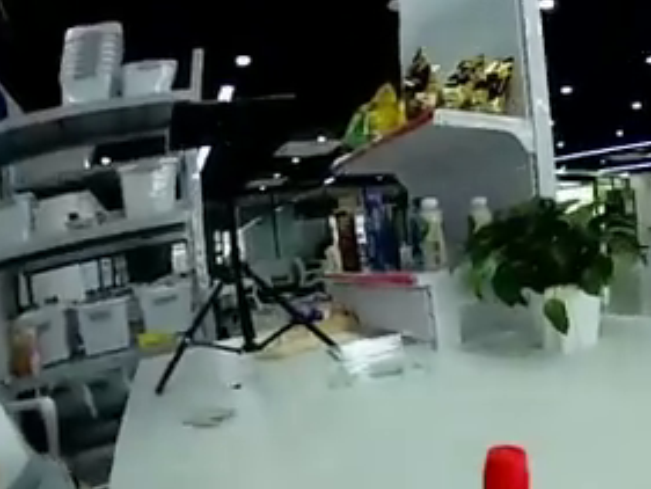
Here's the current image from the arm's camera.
Question: How much farther away does the spot at (x=228, y=369) sit than the spot at (x=186, y=450)? (in centimeters) Just the number.
Answer: 50

Question: Is the separation between the spot at (x=594, y=272) and the camera under 50 centimetres?
Answer: no

Question: is the spot at (x=181, y=446) behind the spot at (x=293, y=272) depth-wise
Answer: no

Question: Find the depth of the spot at (x=529, y=272). (in centimeters) Just the number.
Answer: 84

Question: Does the spot at (x=612, y=142) sit beyond the 850 centimetres mark from the camera?
Answer: no

Question: Please compute the straight-line distance between the spot at (x=612, y=142) and the spot at (x=293, y=272). (in centimeters) Just the number.
Answer: 484

